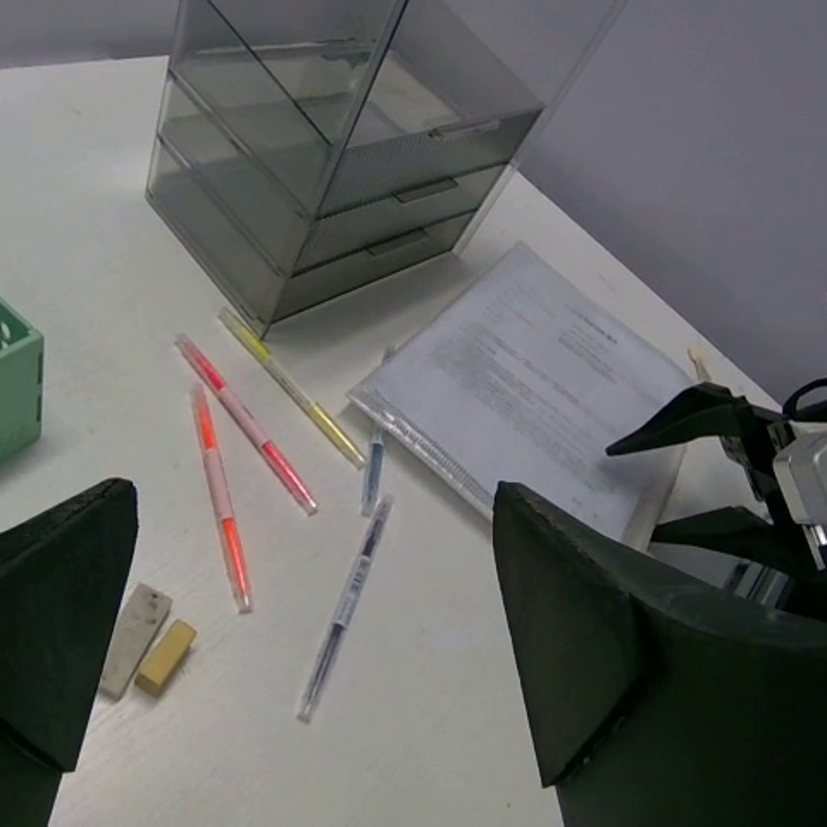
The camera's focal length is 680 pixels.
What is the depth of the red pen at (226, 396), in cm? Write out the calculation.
True size ≈ 15.5 cm
Opposite edges: (179, 335), (315, 511)
Size in pixels = √((315 - 179)² + (511 - 335)²) = 222 px
Distance from the camera = focal length · true size / size in pixels = 680 · 15.5 / 222 = 47.5 cm
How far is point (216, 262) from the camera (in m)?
0.503
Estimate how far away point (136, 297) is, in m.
0.480
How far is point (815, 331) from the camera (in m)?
0.703
